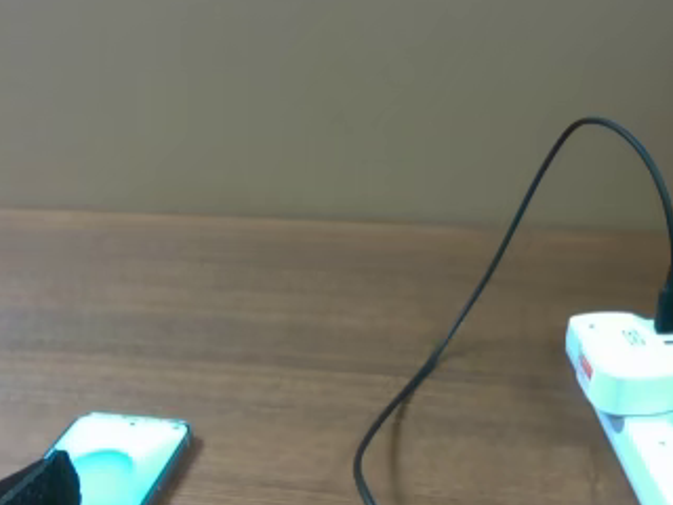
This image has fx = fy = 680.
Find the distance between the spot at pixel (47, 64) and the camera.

It's roughly 64.5 cm from the lens.

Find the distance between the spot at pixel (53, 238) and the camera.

It's roughly 64.2 cm from the lens.

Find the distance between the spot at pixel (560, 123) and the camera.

It's roughly 57.9 cm from the lens.

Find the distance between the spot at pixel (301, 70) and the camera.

It's roughly 60.2 cm from the lens.

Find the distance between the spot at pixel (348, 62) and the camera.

It's roughly 59.1 cm from the lens.

